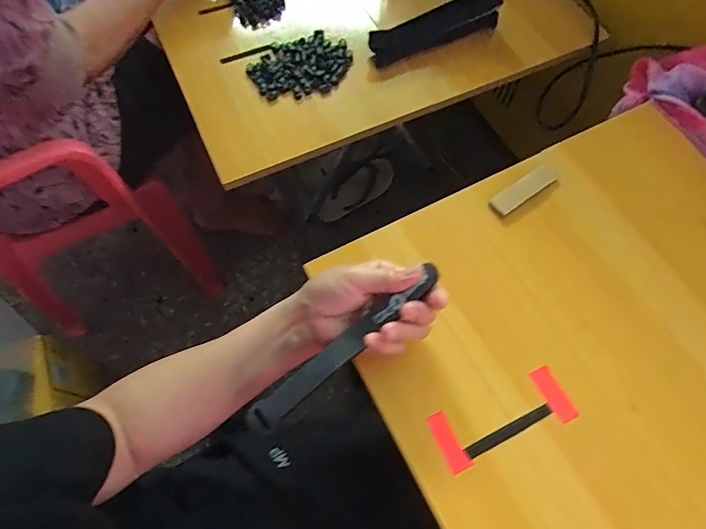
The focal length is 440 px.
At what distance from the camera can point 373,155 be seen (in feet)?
3.771

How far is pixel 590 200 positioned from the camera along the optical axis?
0.476 metres

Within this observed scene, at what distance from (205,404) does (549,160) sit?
1.431ft

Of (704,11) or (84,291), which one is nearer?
(704,11)

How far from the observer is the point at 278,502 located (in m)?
0.449

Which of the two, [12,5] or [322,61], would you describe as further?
[322,61]

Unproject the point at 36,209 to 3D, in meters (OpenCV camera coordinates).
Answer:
(-0.452, -0.079, 0.626)

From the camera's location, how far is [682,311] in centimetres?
44.1

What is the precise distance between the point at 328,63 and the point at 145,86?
30.7 centimetres

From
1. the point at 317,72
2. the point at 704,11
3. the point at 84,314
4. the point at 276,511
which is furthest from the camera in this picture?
the point at 84,314

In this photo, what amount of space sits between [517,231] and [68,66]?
21.06 inches

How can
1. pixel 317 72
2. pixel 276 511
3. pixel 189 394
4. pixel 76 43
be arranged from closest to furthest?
pixel 189 394 → pixel 276 511 → pixel 76 43 → pixel 317 72

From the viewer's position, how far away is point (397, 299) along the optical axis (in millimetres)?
366

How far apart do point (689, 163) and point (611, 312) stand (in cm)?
19.9

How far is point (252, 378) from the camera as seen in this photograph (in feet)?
1.288

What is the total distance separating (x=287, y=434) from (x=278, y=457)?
2.6 cm

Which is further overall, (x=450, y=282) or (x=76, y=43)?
(x=76, y=43)

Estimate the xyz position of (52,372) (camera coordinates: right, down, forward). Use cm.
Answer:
(-52.9, 19.0, 77.5)

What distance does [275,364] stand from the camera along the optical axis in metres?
0.392

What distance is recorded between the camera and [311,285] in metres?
0.382

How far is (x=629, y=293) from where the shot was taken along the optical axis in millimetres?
453

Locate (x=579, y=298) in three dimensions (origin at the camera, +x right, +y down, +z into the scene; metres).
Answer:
(0.237, 0.035, 0.460)

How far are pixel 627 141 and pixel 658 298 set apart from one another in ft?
0.601
